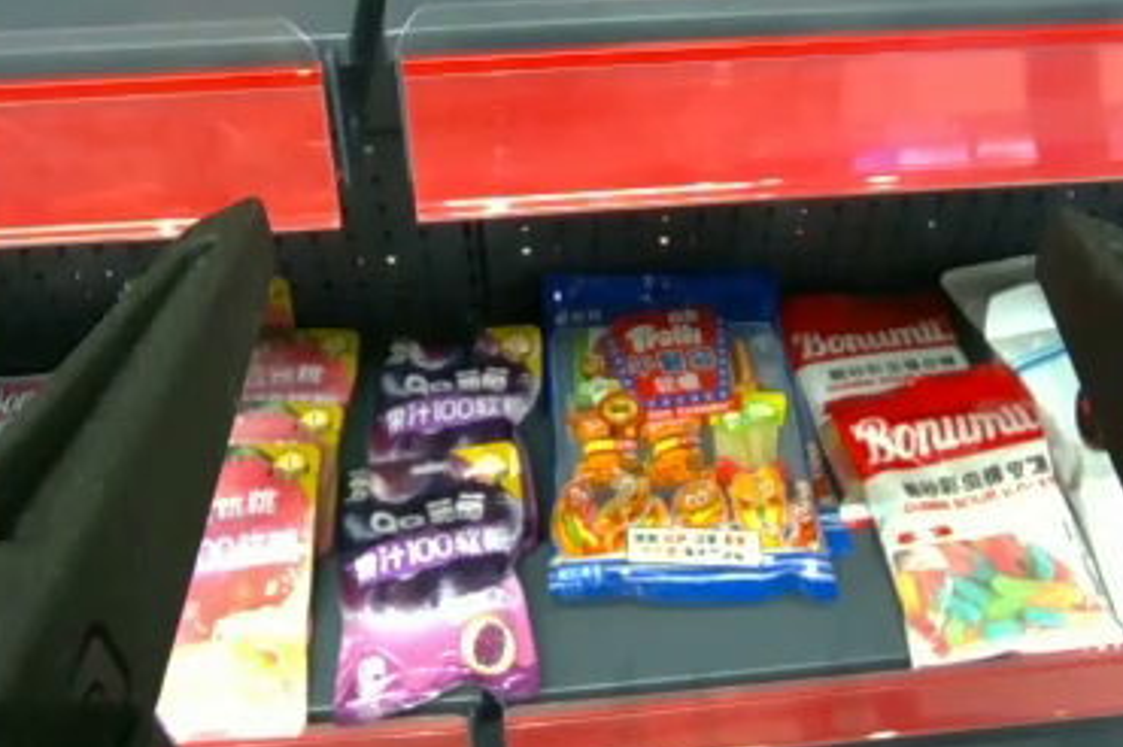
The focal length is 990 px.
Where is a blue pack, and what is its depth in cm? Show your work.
Location: (687, 511)
Opposite edges: (556, 442), (802, 436)
Size in pixels = sqrt((802 - 556)^2 + (442 - 436)^2) = 246 px
Actual size: about 15.3 cm
Depth = focal length * actual size / size in pixels = 990 * 15.3 / 246 = 61.6 cm
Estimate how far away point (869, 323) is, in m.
0.700
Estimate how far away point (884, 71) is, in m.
0.241
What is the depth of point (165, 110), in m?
0.237
